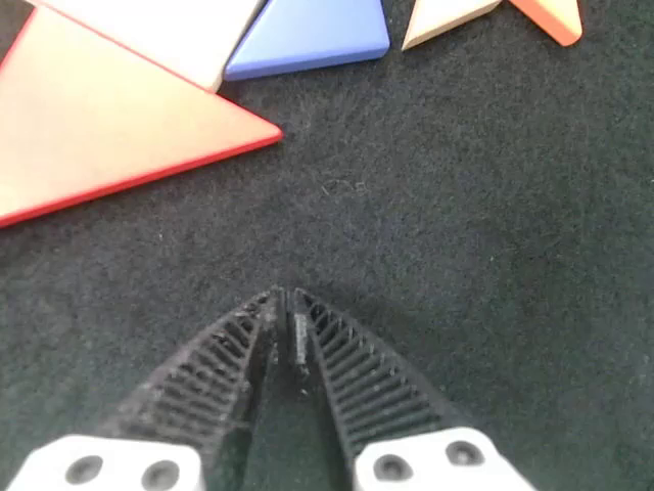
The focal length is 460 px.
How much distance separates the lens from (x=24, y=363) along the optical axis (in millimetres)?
119

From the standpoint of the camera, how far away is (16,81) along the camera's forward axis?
118 mm

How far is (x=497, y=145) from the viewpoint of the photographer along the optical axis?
14.5 centimetres

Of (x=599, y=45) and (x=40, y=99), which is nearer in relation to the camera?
(x=40, y=99)

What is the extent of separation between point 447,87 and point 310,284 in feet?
0.24

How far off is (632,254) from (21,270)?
0.18m

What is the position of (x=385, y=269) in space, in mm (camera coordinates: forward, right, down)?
(137, 19, 10)

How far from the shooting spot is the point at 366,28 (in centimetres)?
13.5

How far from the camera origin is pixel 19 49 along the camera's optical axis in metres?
0.12

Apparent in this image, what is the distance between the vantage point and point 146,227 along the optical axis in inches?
4.97

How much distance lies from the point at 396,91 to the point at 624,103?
0.08 m

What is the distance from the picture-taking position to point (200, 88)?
0.13 m

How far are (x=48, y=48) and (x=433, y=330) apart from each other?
130 millimetres

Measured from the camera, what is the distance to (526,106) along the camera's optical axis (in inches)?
5.82

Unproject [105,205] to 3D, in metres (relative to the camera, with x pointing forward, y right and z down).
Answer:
(0.125, -0.058, -0.009)

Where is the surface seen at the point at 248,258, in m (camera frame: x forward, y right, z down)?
(0.131, -0.020, 0.006)

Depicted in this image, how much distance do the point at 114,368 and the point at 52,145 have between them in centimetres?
6.0

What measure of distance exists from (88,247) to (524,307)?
128mm

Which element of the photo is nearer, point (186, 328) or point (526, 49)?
point (186, 328)

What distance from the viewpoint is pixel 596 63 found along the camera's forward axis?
0.15 meters

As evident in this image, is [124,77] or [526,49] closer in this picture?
[124,77]
